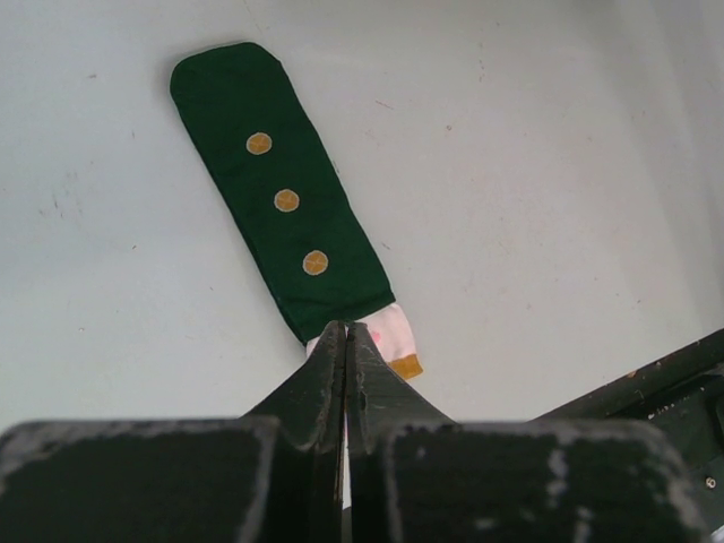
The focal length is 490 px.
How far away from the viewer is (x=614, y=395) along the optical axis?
1.412ft

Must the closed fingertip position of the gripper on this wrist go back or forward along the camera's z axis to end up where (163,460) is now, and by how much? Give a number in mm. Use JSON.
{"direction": "back", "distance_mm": 118}

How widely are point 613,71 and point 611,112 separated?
42mm

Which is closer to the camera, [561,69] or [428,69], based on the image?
[428,69]

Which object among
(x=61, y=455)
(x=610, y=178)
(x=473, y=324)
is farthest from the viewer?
(x=610, y=178)

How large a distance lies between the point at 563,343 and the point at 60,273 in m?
0.382

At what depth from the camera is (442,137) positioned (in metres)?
0.397

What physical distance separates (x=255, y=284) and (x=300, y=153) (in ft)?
0.324

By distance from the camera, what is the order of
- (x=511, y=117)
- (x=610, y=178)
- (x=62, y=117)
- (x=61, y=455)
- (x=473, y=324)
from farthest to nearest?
(x=610, y=178) → (x=511, y=117) → (x=473, y=324) → (x=62, y=117) → (x=61, y=455)

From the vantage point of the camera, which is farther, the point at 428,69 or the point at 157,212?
the point at 428,69

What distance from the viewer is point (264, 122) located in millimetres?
342

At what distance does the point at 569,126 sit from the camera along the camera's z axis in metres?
0.440

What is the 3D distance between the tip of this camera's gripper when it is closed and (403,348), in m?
0.199

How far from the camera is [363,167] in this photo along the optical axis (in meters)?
0.372

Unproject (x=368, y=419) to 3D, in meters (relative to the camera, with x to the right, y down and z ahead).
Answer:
(0.001, 0.023, 0.075)

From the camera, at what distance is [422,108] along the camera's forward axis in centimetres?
39.4

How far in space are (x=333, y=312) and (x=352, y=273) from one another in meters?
0.031

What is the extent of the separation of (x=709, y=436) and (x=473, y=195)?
315 mm

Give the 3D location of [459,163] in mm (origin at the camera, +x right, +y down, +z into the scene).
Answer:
(80, -89, 400)

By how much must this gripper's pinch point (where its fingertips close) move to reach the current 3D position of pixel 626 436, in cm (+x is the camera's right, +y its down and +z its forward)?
(2.3, -0.7, -11.6)

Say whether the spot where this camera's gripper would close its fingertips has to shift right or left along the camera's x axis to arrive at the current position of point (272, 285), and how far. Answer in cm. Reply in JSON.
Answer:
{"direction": "left", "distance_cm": 5.6}

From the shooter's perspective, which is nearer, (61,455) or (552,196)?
(61,455)

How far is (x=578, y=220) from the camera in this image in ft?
1.417

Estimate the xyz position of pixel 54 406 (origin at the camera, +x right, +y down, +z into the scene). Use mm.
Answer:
(-188, 83, 291)

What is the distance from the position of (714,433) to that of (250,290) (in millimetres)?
439

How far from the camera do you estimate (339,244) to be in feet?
1.116

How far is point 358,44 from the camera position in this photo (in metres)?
0.383
